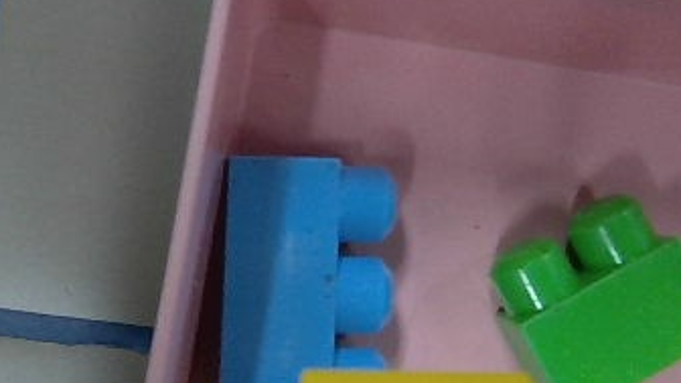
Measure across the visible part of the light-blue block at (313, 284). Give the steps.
Physical size: about 5.7 cm
Edges: (226, 281), (392, 288)
Apparent size = sqrt((392 - 226)^2 + (288 - 281)^2) = 166 px
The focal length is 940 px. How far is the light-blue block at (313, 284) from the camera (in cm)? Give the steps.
Depth = focal length * physical size / apparent size = 940 * 5.7 / 166 = 32.3 cm
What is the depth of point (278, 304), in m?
0.313
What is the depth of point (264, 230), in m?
0.313
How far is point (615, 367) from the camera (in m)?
0.318
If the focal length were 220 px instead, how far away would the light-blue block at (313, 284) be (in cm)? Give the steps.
Depth = focal length * physical size / apparent size = 220 * 5.7 / 166 = 7.6 cm
